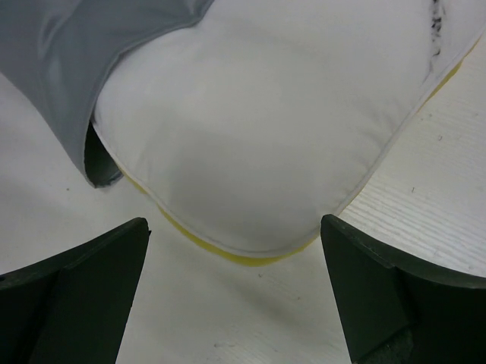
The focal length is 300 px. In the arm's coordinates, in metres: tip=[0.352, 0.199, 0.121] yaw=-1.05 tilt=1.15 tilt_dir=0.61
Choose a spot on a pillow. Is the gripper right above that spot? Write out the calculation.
Pillow: pixel (254, 117)
Going straight down, the gripper lands at: (261, 238)
Offset right in the image ≈ 0.009 m (measured in the arm's xy plane; from this camera angle, the point appears left of the landing spot)
Offset up in the image ≈ 0.065 m
Image right, in the arm's axes = (cos(yaw), sin(yaw)) = (cos(-1.05), sin(-1.05)) = (0.498, -0.867)
Image up, in the arm's axes = (-sin(yaw), cos(yaw)) = (0.867, 0.498)
Move = offset right × image right + offset up × image up = 0.009 × (0.498, -0.867) + 0.065 × (0.867, 0.498) = (0.061, 0.025) m
Target = tip + move = (0.352, 0.199) + (0.061, 0.025) = (0.413, 0.224) m
Distance to move = √(0.061² + 0.025²) = 0.066 m
Lined up (within 0.02 m)? 0.066 ≥ 0.02, so no
